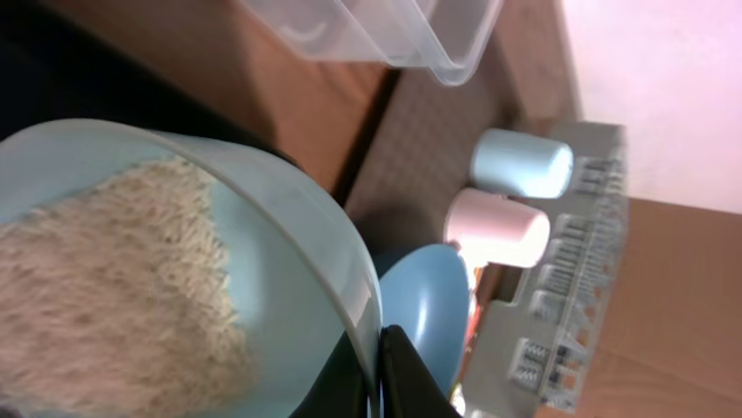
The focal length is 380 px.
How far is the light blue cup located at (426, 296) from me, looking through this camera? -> 35.7cm
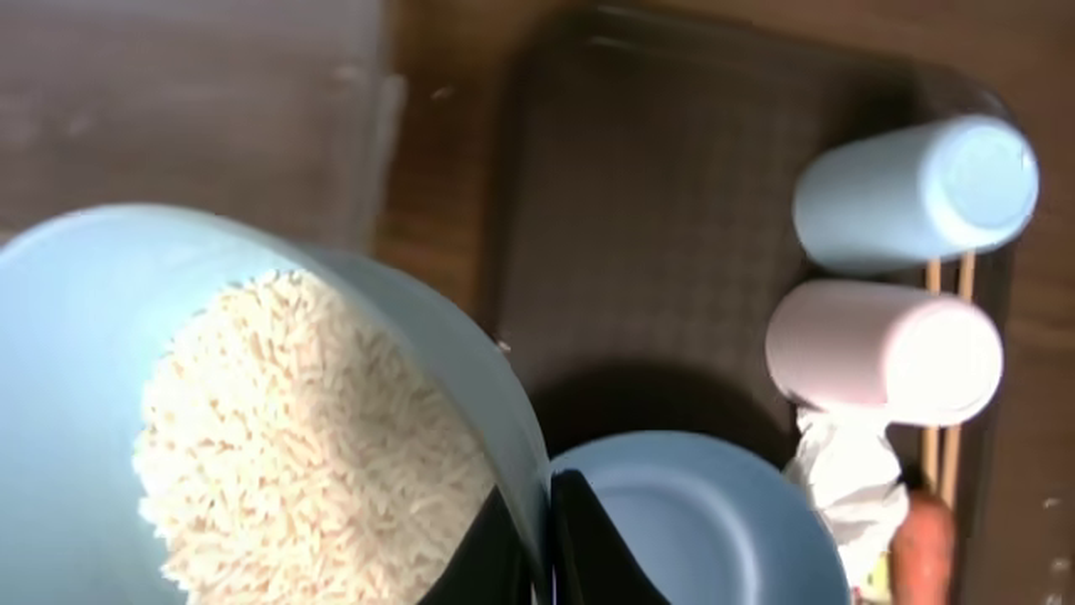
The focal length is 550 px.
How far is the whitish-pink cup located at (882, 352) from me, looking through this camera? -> 23.3cm
